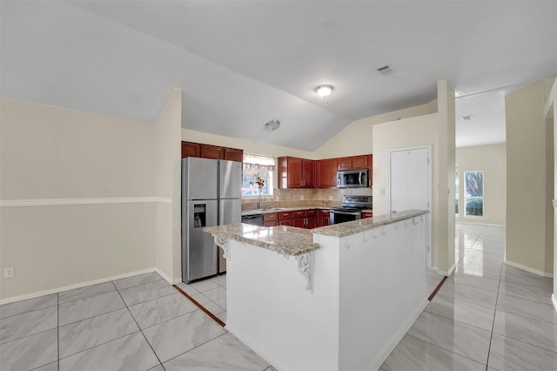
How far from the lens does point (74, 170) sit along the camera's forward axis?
129 inches

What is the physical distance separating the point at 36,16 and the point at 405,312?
4402mm

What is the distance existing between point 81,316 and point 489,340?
155 inches

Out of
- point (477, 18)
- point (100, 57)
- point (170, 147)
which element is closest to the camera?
point (477, 18)

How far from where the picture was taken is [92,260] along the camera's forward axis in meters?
3.41

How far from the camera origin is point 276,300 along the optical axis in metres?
1.83

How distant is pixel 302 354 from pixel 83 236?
3.31 metres

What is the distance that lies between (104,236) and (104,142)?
4.40ft

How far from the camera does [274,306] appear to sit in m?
1.84

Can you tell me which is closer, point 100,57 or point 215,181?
point 100,57

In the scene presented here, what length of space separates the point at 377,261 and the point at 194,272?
2601 mm

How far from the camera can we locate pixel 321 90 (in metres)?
3.92

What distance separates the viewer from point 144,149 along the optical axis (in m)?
3.87

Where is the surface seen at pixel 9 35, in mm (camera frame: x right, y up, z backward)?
(-2568, 1431, -2342)

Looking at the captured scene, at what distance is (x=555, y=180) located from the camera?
2.79m

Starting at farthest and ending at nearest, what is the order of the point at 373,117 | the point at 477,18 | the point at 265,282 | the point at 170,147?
the point at 373,117
the point at 170,147
the point at 477,18
the point at 265,282

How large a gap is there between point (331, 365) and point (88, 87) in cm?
390

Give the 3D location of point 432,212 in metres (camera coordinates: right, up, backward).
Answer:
(2.43, -0.43, -3.87)

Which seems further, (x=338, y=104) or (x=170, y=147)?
(x=338, y=104)

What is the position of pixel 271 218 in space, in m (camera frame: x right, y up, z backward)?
(-0.13, -0.67, -5.06)

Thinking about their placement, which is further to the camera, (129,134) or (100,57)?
(129,134)

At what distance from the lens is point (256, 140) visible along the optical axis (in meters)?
5.50

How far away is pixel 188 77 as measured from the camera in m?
3.39
